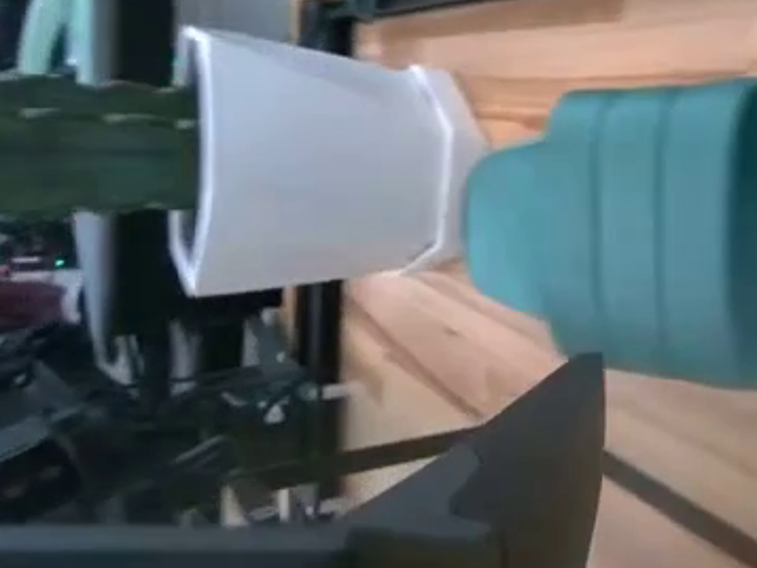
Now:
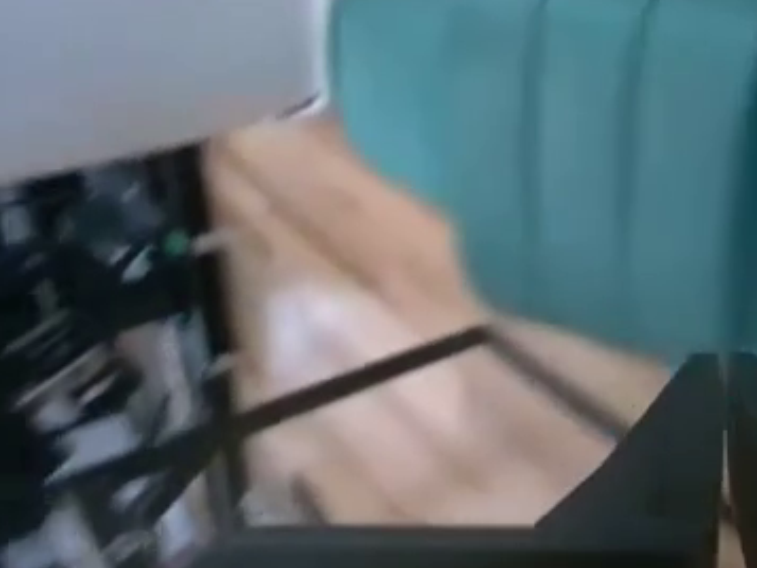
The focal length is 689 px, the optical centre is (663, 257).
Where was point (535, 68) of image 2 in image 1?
[572, 158]
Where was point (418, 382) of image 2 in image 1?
hidden
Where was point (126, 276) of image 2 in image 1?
[266, 419]
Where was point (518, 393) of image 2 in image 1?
hidden
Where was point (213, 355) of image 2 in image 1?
[319, 500]
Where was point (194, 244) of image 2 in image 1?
[323, 391]
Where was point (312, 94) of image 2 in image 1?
[432, 240]
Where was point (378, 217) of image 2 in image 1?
[471, 339]
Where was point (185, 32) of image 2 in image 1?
[354, 190]
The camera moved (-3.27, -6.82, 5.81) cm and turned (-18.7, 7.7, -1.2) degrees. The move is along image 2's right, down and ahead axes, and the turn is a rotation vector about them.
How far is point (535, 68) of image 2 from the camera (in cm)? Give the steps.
In image 1: (572, 158)
Lens distortion: small
Without the rotation = (572, 158) rotated by (18.7, -7.7, 1.2) degrees = (464, -103)
Disparity in y = -103 - 68 = -171 px
Pixels from centre = -103 - 257 = -360 px
Depth = (focal length × move down - pixels from centre × move ahead) / disparity = (689 × (-6.82) - (-360) × 5.81) / (-171) = (-4698.98 - (-2091.6)) / (-171) = -2607.38 / (-171) = 15.2 cm
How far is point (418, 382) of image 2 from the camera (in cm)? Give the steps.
In image 1: hidden, so can't triangulate
Depth ≈ 35.8 cm
